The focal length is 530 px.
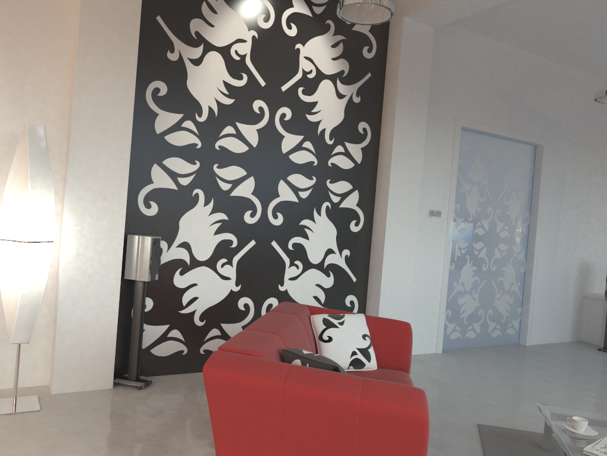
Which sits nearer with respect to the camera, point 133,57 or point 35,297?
point 35,297

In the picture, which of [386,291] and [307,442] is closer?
[307,442]

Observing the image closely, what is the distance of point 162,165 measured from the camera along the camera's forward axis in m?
4.09

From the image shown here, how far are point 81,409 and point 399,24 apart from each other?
4220mm

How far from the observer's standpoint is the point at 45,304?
372 cm

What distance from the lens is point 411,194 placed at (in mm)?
5141

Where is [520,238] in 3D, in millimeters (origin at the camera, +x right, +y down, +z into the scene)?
(2675, 135, 6472)

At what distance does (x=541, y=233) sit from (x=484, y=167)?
4.06 feet

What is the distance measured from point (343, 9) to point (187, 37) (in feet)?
4.36

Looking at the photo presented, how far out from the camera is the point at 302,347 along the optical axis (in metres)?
3.02

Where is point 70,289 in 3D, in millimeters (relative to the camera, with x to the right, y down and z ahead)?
(-1601, 422, 3616)

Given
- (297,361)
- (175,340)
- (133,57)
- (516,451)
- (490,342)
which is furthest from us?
(490,342)

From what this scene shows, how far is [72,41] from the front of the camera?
372 centimetres

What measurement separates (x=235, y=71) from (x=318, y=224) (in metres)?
1.53

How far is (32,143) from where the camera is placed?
3.25 metres

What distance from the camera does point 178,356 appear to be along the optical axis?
13.9ft

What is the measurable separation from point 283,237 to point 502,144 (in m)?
3.14

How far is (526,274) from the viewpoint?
654 cm

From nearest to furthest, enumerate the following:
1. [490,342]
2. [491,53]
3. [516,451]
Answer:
[516,451] < [491,53] < [490,342]

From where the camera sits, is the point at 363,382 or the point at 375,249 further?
the point at 375,249

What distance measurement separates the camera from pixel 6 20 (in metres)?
3.51

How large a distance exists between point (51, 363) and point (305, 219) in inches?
91.7

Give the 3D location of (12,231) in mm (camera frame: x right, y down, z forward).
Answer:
(-1780, 20, 3212)
